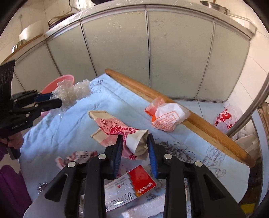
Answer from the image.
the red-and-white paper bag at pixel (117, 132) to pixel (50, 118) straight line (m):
0.254
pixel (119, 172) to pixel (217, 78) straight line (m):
0.854
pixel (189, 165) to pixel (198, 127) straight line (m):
0.132
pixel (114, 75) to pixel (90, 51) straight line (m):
0.461
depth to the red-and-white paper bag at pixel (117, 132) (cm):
12.2
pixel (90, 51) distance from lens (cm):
57.2
